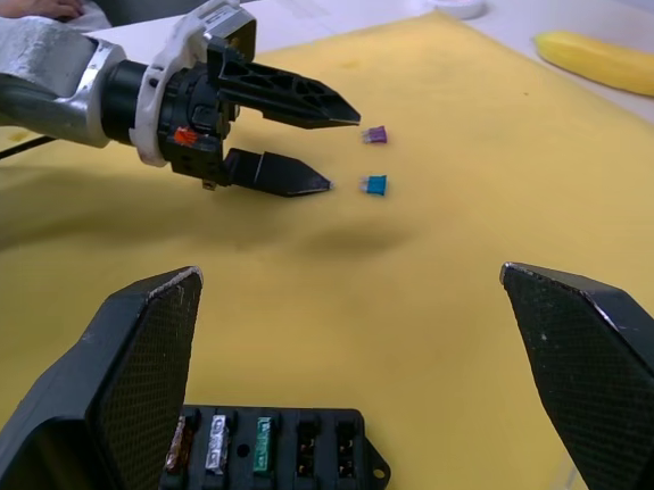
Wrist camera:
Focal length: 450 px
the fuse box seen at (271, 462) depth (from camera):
16.3cm
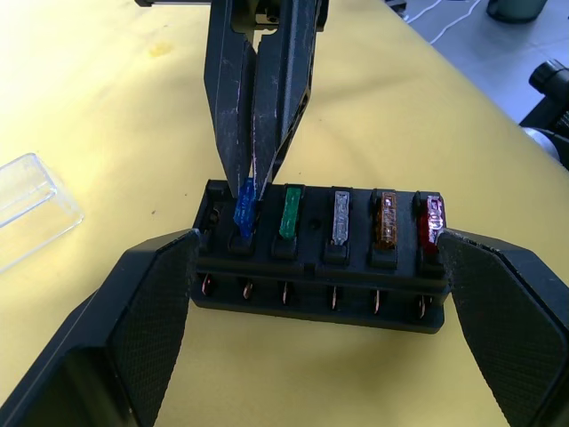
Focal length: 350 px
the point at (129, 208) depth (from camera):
17.3cm
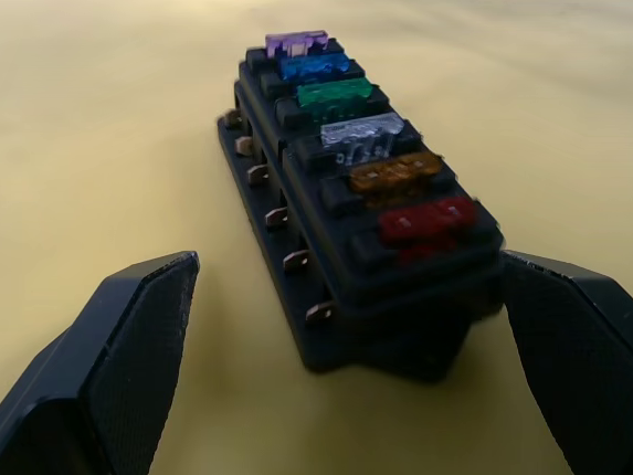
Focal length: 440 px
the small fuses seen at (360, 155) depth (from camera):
10.8cm
